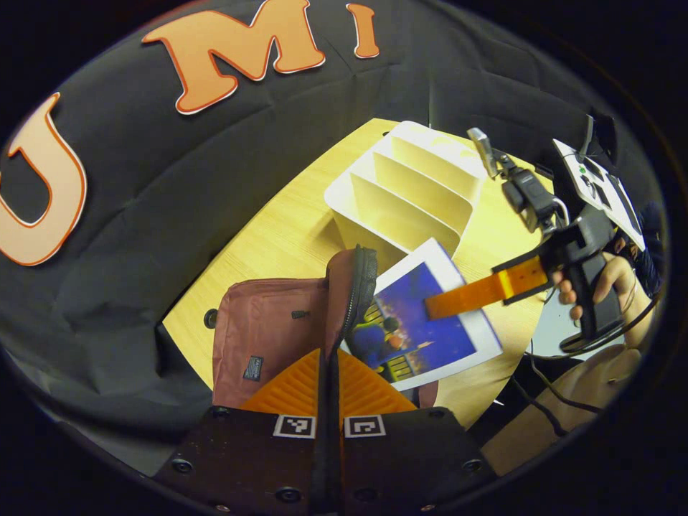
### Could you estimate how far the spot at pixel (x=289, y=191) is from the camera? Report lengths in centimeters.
62.9 centimeters.

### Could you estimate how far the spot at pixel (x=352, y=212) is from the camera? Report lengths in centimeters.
45.8 centimeters.

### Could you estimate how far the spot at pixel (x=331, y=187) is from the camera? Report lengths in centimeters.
35.6 centimeters.

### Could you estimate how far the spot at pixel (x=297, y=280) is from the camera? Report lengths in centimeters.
38.0 centimeters.

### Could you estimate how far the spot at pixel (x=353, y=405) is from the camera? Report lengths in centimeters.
8.1 centimeters.

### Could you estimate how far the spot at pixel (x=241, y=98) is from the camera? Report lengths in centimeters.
29.4 centimeters.

